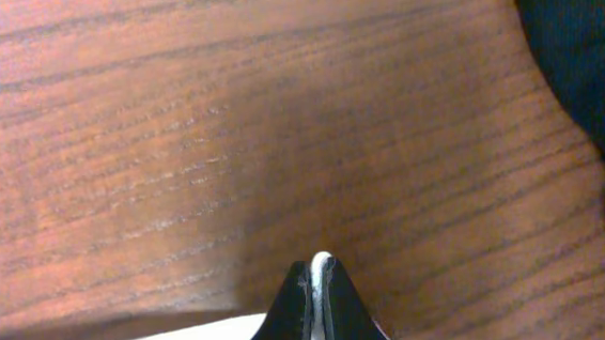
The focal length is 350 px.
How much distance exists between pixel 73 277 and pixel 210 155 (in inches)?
2.23

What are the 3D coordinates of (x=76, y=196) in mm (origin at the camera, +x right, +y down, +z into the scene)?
(-71, 8, 112)

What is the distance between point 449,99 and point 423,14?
28mm

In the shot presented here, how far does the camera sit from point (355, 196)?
0.10m

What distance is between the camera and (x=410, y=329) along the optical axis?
3.86 inches

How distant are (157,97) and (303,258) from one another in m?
0.07

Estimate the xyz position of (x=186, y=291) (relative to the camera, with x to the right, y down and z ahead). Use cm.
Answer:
(-3.5, 3.6, 10.6)

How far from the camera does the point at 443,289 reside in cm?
9.8

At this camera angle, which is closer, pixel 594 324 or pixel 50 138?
pixel 594 324

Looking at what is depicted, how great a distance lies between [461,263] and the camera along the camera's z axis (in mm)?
98

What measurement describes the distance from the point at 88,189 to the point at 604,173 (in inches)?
6.13

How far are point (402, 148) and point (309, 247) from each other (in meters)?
0.04

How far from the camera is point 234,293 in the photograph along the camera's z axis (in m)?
0.10

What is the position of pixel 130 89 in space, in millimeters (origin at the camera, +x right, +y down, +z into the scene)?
(-55, -26, 113)

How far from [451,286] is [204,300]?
72mm

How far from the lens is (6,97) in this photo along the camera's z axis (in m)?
0.12

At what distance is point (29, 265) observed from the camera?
0.11 metres

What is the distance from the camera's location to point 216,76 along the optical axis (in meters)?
0.11

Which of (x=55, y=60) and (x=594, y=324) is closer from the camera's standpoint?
(x=594, y=324)

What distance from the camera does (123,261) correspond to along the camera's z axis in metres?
0.11
